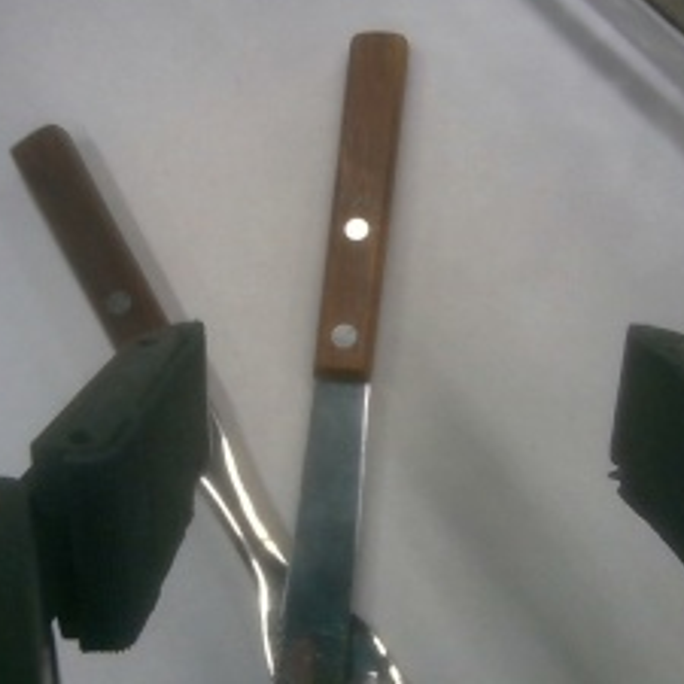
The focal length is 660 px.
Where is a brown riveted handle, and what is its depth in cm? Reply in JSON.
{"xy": [378, 53], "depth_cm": 17.9}
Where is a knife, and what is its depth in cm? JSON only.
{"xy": [317, 585], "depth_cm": 14.3}
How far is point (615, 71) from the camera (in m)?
0.180
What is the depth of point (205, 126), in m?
0.189
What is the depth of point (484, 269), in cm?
16.6
